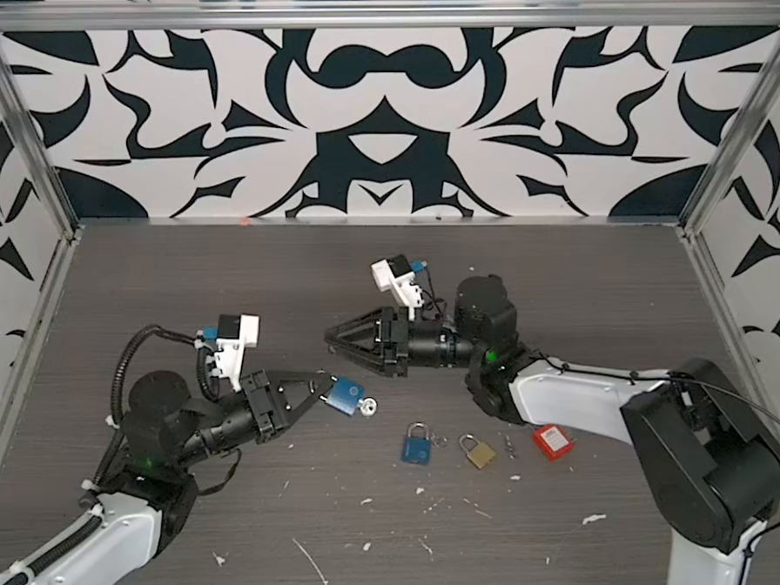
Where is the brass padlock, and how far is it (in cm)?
(481, 453), 94.7 cm
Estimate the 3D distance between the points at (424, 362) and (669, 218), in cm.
76.2
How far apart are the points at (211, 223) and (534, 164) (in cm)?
60.9
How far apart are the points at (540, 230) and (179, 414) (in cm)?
85.4
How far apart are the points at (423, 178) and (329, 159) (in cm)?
17.8
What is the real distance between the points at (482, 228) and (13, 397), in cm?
86.9
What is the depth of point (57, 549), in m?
0.520
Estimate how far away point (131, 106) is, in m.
1.090
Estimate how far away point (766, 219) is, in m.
1.078
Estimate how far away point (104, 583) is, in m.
0.551
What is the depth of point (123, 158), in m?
1.176
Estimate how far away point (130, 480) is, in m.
0.652
